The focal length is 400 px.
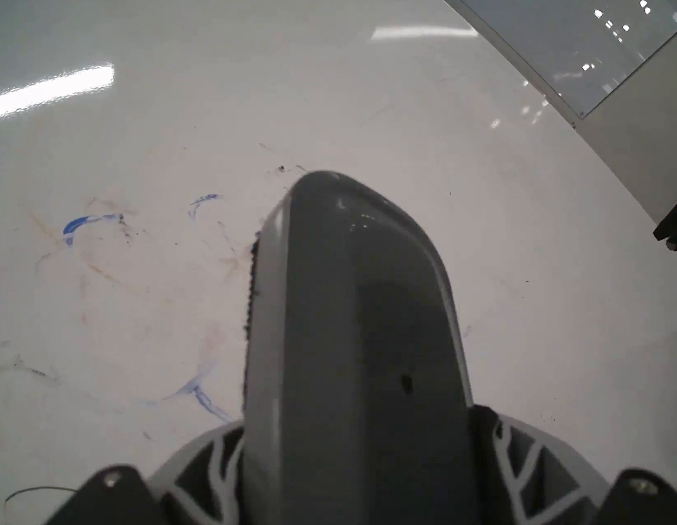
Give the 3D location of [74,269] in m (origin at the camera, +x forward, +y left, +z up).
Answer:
(0.189, 0.128, -0.002)

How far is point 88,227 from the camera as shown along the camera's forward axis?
0.668ft

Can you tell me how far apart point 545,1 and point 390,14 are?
1536 millimetres

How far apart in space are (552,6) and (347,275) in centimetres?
205.1

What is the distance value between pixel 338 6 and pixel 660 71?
163.5 centimetres

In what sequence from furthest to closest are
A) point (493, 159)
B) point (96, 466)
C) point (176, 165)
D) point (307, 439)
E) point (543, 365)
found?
point (493, 159), point (543, 365), point (176, 165), point (96, 466), point (307, 439)

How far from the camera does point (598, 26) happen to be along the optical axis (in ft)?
4.81

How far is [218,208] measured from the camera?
9.61 inches

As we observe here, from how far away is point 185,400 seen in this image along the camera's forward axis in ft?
0.59

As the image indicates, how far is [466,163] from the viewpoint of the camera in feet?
1.33

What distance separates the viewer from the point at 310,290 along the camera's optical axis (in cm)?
8.1

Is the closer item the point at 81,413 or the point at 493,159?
the point at 81,413

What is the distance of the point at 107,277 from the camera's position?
19.4 cm

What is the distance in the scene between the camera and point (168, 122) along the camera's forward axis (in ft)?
0.87

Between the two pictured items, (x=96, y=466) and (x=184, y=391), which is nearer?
(x=96, y=466)

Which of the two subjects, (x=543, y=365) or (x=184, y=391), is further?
(x=543, y=365)

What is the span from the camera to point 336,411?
7.0 centimetres

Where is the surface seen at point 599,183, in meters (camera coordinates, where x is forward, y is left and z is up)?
(0.554, -0.389, 0.125)

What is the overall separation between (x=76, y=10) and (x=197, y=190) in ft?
0.65

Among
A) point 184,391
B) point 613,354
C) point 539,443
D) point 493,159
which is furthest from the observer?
point 493,159

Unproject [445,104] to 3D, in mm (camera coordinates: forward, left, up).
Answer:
(454, -121, 183)

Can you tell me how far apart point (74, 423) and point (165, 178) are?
0.470ft

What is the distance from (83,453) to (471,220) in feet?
1.06
